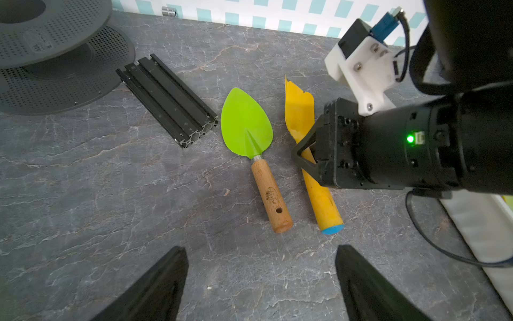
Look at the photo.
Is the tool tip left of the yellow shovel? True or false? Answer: True
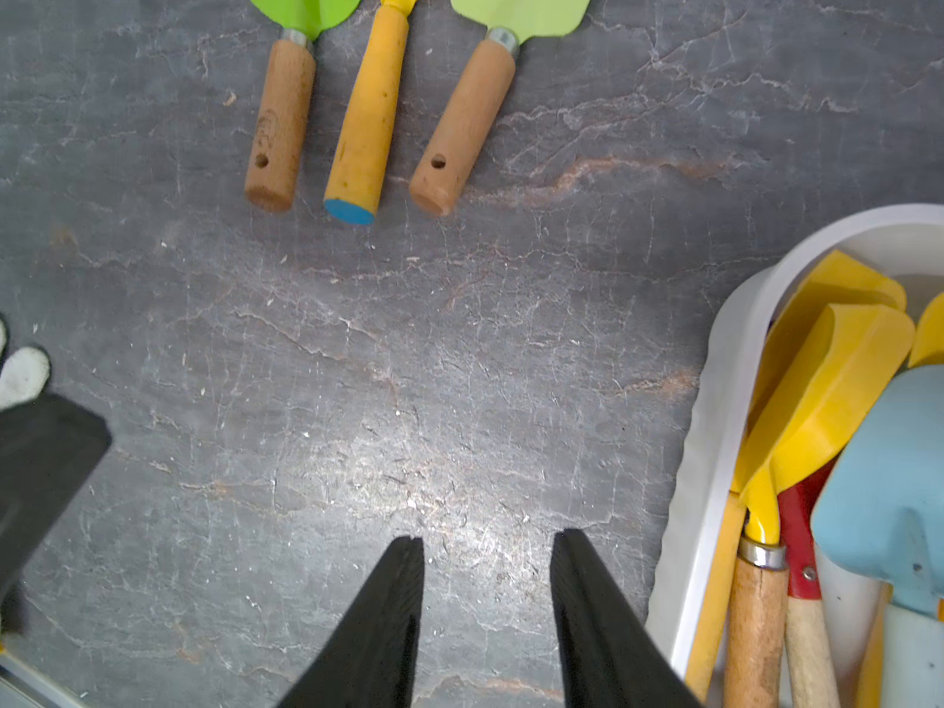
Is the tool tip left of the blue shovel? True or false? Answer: True
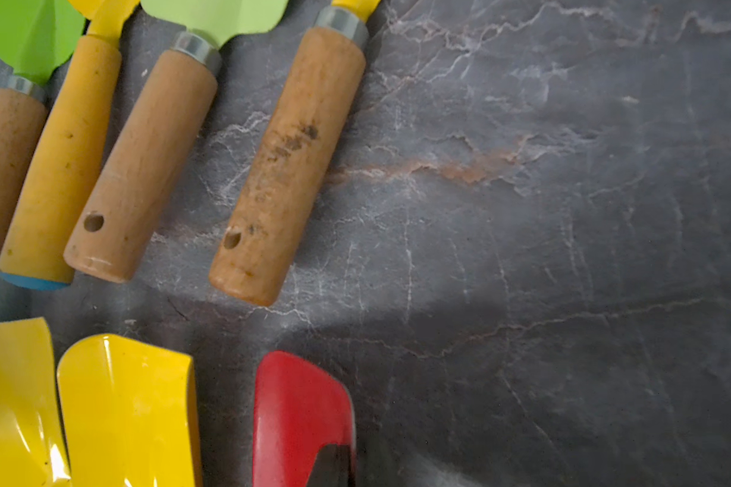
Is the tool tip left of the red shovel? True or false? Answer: False
